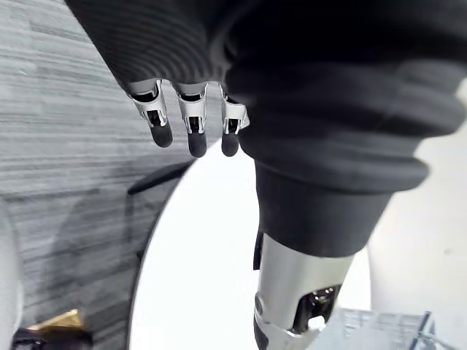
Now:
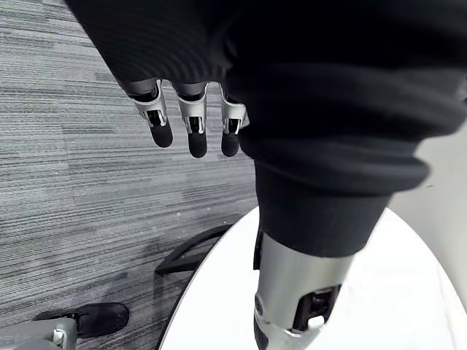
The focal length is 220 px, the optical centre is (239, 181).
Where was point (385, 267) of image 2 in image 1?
hidden
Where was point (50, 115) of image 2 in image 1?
[17, 5]
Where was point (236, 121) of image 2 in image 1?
on the gripper
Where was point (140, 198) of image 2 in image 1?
[114, 120]
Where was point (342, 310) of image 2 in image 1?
hidden
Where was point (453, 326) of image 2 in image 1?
hidden
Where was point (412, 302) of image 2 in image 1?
hidden
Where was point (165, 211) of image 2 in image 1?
[139, 138]
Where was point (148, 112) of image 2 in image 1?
on the gripper
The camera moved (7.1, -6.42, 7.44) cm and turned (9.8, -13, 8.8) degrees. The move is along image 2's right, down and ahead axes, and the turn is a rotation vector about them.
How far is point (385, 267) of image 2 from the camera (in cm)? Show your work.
Same point in image 1: hidden, so can't triangulate
Depth: about 45.5 cm
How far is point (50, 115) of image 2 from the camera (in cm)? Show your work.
Same point in image 1: (17, 5)
Lens distortion: too large to triangulate
Depth: about 61.8 cm
